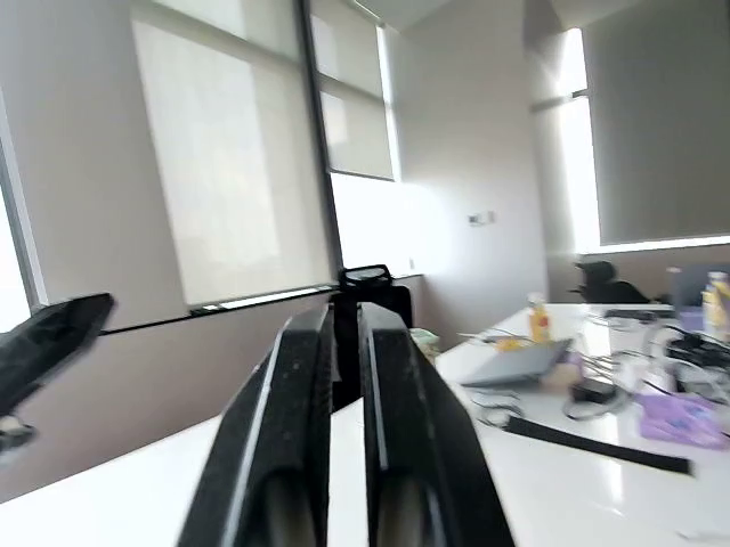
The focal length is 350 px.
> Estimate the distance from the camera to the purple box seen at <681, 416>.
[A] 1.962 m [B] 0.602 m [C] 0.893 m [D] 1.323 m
B
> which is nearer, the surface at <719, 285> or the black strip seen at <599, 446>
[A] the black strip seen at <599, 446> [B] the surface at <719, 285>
A
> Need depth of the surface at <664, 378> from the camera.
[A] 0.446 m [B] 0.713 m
B
